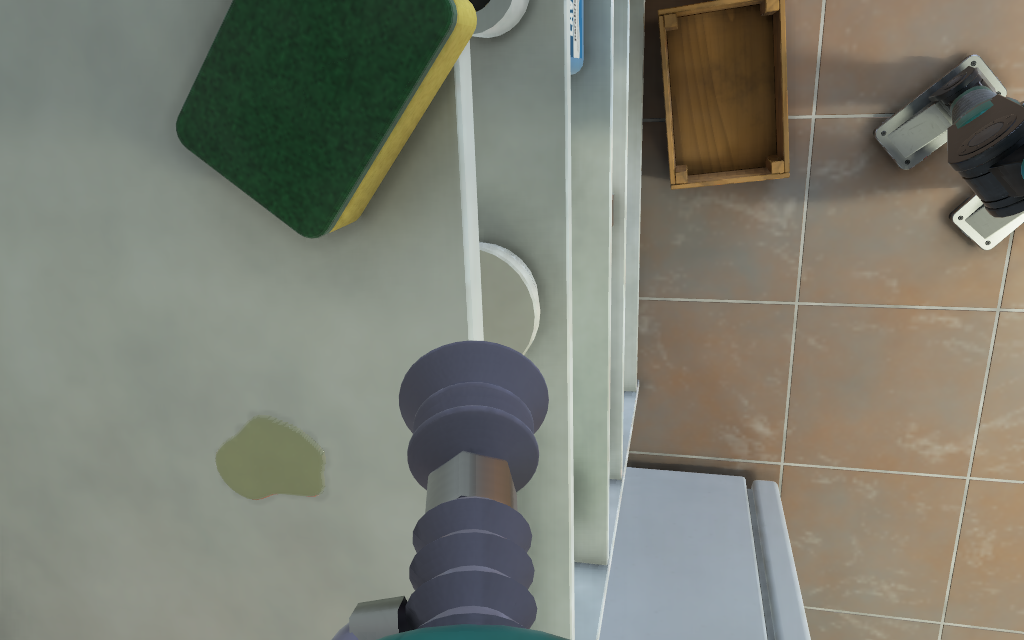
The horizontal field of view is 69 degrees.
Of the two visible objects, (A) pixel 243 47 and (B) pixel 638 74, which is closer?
(A) pixel 243 47

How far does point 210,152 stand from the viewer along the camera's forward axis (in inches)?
10.11

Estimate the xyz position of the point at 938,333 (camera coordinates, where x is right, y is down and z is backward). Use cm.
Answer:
(80.4, 2.5, -140.0)

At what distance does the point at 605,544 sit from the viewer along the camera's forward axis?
3.149 ft

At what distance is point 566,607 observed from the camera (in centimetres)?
62.7

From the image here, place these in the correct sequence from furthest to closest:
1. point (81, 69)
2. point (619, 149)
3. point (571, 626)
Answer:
1. point (619, 149)
2. point (571, 626)
3. point (81, 69)

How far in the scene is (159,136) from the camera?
29.5cm

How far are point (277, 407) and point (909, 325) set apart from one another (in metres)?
1.38

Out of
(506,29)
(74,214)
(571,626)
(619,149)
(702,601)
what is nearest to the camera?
(74,214)

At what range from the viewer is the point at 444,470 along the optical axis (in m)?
0.10

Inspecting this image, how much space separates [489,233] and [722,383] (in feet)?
3.61

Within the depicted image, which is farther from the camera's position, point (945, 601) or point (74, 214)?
point (945, 601)

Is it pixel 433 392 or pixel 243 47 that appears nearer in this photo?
pixel 433 392

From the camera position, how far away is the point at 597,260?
0.85 meters

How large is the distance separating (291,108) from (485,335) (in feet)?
0.94

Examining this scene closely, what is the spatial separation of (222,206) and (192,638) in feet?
0.75

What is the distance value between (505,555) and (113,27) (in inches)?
11.17

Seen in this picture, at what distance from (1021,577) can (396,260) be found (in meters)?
1.72

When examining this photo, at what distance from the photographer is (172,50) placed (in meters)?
0.28

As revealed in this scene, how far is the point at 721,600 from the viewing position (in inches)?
46.39

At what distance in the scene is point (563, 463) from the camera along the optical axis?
0.58 metres

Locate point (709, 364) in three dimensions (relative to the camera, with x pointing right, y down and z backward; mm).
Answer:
(404, 91, -1517)

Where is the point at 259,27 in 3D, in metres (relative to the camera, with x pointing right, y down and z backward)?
(-0.081, -0.094, -0.239)
